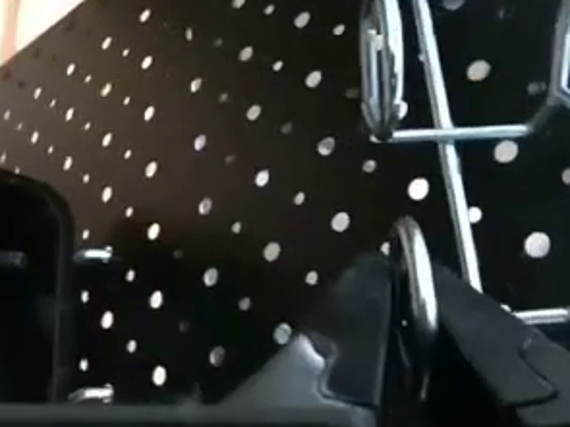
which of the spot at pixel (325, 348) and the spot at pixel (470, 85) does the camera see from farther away the spot at pixel (470, 85)
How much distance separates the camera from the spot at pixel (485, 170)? 16 centimeters
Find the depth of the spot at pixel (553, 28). 16 centimeters
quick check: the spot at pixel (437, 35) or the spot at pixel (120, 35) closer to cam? the spot at pixel (437, 35)
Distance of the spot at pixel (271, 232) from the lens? 20 centimeters
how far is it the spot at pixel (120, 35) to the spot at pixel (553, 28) 19 centimeters
